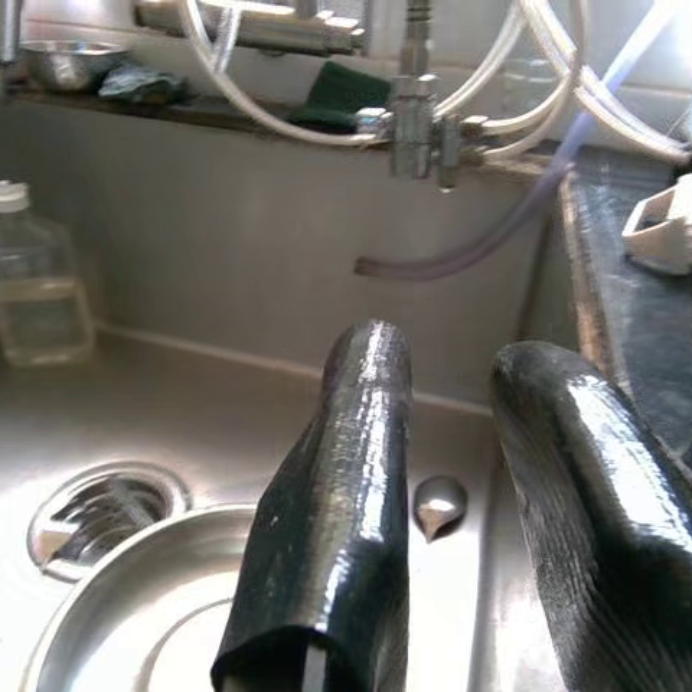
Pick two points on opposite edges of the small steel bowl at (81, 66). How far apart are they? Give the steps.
True size ≈ 7.5 cm
Edge pixels: (26, 66), (114, 66)
Size in the image = 114 - 26 = 88 px
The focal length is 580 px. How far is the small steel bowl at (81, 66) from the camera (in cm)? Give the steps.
Distance from the camera = focal length · true size / size in the image = 580 · 7.5 / 88 = 49.4 cm
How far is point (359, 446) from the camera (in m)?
0.065
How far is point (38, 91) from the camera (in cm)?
49.1
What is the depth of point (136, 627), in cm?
33.3
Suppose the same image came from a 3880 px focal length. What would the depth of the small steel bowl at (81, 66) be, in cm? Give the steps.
Distance from the camera = focal length · true size / size in the image = 3880 · 7.5 / 88 = 330.7 cm
